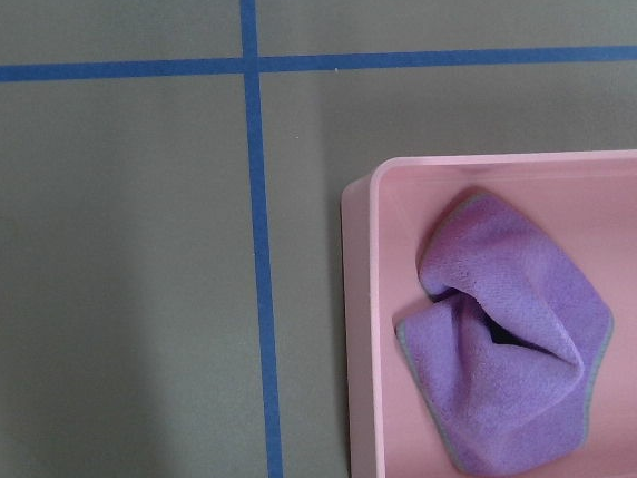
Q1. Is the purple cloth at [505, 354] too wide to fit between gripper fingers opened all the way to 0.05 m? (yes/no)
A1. yes

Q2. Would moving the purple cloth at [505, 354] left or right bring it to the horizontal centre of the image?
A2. left

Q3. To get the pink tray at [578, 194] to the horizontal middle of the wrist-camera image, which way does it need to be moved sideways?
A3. left

